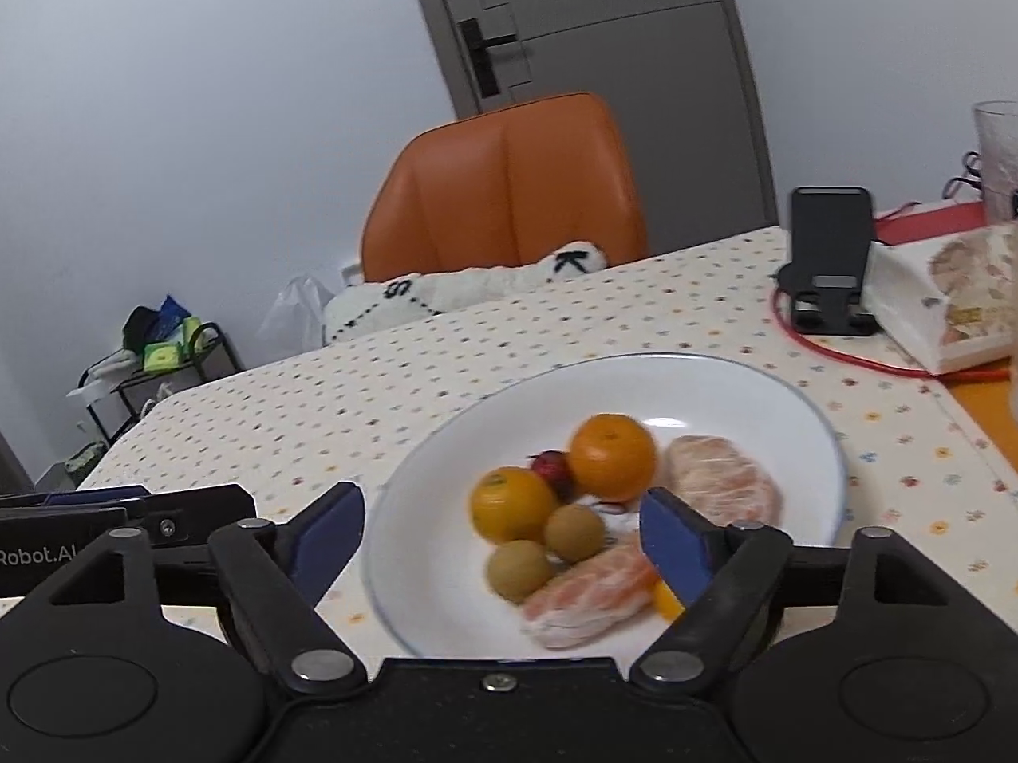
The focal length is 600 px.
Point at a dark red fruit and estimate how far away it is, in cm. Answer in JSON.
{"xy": [550, 468], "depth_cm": 28.1}
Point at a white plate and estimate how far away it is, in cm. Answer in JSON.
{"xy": [738, 384], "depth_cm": 27.7}
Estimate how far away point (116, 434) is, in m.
1.97
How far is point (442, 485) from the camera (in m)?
0.30
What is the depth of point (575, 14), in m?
1.49
